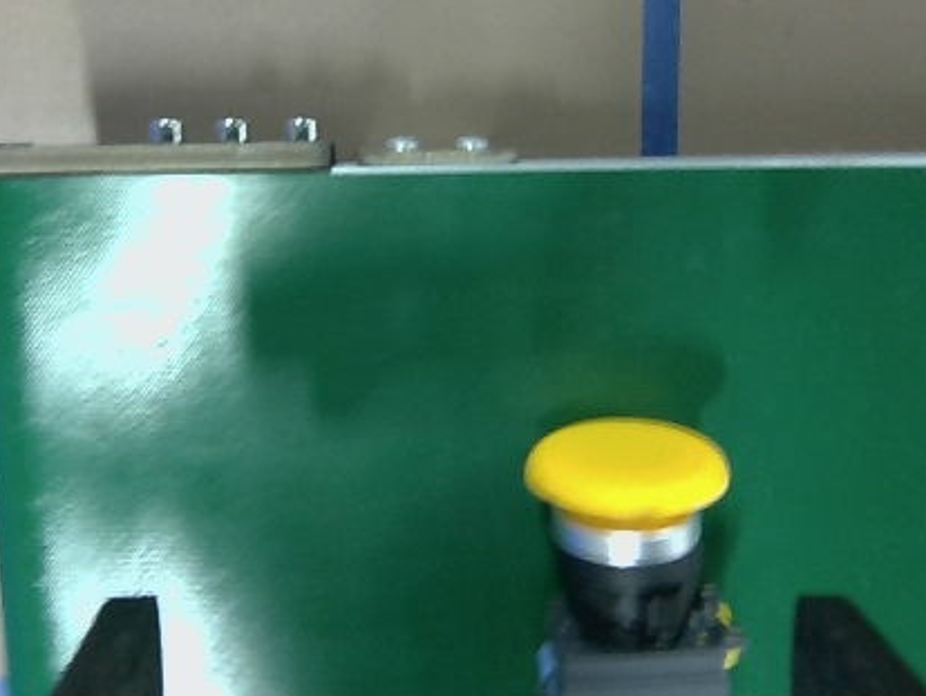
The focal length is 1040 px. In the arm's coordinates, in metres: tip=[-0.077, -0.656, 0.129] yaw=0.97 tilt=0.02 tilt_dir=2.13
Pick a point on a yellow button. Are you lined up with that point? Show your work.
Yellow button: pixel (607, 471)
Going straight down, the gripper lands at: (462, 478)
Gap right in the image ≈ 0.030 m
Gap up in the image ≈ 0.004 m
Image right, in the arm's axes = (cos(yaw), sin(yaw)) = (cos(0.97), sin(0.97)) = (0.565, 0.825)
Image up, in the arm's axes = (-sin(yaw), cos(yaw)) = (-0.825, 0.565)
Move = gap right · image right + gap up · image up = 0.030 · (0.565, 0.825) + 0.004 · (-0.825, 0.565) = (0.014, 0.027) m
New position = tip + move = (-0.077, -0.656) + (0.014, 0.027) = (-0.063, -0.629) m
Length of the move = √(0.014² + 0.027²) = 0.030 m
Lined up (within 0.02 m)? 0.030 ≥ 0.02, so no
